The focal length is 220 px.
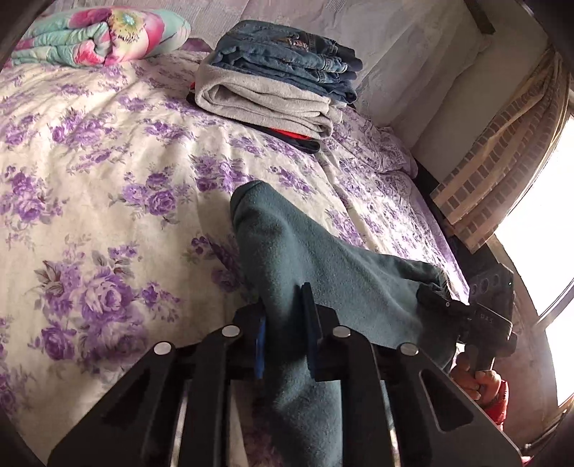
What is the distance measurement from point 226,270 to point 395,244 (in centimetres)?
30.7

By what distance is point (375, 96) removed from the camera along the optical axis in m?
0.653

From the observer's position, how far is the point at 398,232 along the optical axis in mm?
410

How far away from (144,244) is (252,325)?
7.7 cm

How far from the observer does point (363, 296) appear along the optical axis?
15.8 cm

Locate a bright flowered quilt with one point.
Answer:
(103, 32)

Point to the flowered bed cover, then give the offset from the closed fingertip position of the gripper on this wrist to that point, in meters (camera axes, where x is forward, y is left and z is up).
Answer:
[107,180], offset (-0.017, 0.124, 0.074)

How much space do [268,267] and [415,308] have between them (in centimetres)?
18.3

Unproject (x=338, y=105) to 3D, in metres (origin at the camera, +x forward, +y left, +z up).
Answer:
(0.329, -0.094, 0.226)

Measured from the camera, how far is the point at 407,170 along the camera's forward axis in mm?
755

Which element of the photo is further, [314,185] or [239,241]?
[314,185]

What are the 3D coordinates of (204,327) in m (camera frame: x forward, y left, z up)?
(0.101, 0.041, -0.046)

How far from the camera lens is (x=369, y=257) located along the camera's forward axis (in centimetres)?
22.3

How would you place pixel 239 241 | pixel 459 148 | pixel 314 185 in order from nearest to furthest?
pixel 239 241 → pixel 314 185 → pixel 459 148

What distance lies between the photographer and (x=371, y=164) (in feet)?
2.173

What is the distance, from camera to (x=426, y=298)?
20.3cm

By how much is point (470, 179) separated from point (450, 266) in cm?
32.8

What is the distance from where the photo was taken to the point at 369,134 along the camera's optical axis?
28.42 inches

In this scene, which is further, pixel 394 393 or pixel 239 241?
pixel 239 241
